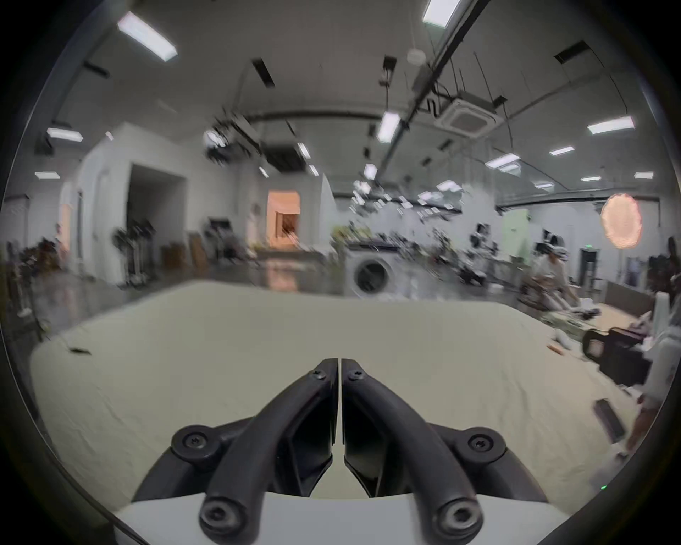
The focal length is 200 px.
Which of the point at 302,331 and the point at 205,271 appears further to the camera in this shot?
the point at 205,271

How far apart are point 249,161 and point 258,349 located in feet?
23.541

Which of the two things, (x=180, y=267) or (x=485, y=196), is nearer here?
(x=180, y=267)

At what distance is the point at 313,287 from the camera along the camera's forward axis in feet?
11.266

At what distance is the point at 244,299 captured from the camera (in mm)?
884

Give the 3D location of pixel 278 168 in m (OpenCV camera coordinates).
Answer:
(-2.083, -3.515, 5.969)

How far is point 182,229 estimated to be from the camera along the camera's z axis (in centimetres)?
414.6

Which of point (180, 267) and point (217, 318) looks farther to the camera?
point (180, 267)

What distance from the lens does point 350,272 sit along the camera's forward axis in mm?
2145

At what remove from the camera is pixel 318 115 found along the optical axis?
3712 mm

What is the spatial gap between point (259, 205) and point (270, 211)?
0.504 metres

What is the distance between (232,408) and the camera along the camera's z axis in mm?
285

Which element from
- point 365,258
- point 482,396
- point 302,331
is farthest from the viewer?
point 365,258

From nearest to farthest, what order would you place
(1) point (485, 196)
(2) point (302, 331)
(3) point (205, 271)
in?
1. (2) point (302, 331)
2. (3) point (205, 271)
3. (1) point (485, 196)

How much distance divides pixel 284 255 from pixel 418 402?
189.1cm

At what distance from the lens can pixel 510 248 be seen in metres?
4.114

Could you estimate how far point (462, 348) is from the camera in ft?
1.754

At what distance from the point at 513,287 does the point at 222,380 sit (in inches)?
252.39

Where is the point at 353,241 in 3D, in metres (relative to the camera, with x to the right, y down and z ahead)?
(0.136, -0.336, 2.119)

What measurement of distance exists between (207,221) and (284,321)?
5953mm

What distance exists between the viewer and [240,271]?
445.9 centimetres

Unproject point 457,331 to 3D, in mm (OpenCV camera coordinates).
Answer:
(443, 222, 661)

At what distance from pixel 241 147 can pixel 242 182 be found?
1269 millimetres
